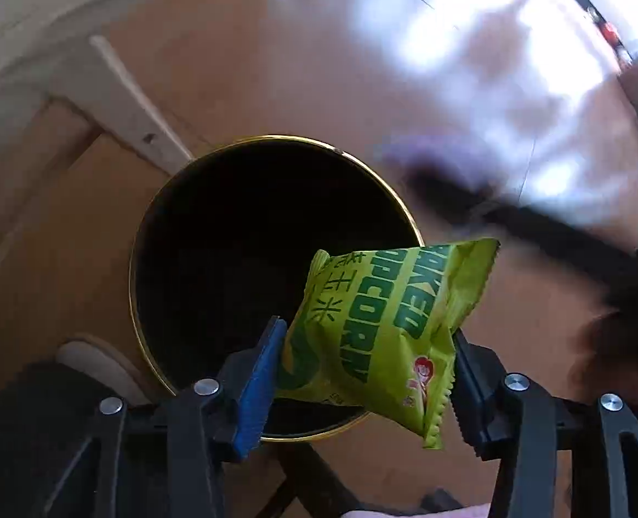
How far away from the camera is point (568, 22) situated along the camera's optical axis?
1.23 m

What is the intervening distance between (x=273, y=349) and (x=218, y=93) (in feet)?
1.98

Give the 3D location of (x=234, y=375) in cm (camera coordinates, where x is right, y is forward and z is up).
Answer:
(-2.3, 8.5, -3.1)

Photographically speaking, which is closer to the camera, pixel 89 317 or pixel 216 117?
pixel 89 317

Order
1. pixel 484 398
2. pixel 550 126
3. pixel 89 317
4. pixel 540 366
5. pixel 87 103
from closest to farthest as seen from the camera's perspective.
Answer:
pixel 484 398, pixel 87 103, pixel 89 317, pixel 540 366, pixel 550 126

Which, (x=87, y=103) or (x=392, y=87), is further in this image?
(x=392, y=87)

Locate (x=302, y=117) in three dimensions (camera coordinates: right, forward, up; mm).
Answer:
(-36, 608, 270)

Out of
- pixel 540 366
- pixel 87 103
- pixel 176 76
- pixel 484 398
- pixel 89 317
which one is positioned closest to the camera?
pixel 484 398

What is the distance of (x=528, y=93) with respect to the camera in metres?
0.86

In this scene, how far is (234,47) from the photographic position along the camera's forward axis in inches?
23.27

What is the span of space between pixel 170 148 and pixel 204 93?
29.8 cm

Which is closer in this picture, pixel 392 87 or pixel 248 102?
pixel 248 102

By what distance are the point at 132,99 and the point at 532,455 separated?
0.31m

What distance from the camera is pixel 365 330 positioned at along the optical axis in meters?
0.09

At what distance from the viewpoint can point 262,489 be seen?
19.21 inches

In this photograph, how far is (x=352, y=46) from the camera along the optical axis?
67.5cm

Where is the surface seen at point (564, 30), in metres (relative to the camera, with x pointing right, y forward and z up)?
(1.332, 1.163, 1.262)

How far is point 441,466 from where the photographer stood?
22.74 inches

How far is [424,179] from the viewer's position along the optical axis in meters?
0.66

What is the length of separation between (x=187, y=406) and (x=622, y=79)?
263.5 centimetres

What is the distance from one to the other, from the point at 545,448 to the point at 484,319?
0.66m

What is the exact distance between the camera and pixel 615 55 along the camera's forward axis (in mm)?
1471

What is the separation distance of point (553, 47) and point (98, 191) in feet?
5.83
